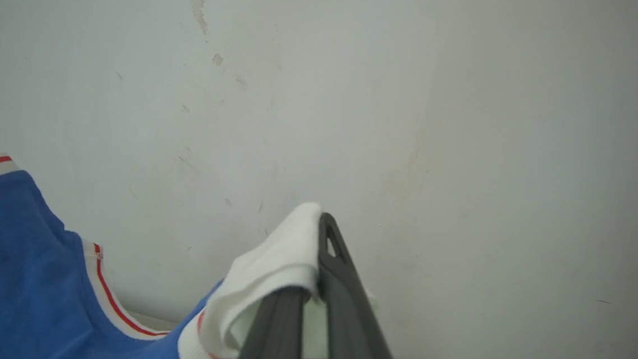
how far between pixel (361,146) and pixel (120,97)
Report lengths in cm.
43.9 centimeters.
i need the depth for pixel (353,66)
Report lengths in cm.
42.4 centimeters.
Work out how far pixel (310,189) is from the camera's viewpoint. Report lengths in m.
0.493 meters.
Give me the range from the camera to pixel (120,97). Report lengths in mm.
489 millimeters.
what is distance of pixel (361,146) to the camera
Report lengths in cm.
45.8 centimeters.
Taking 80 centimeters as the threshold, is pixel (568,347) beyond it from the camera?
No.
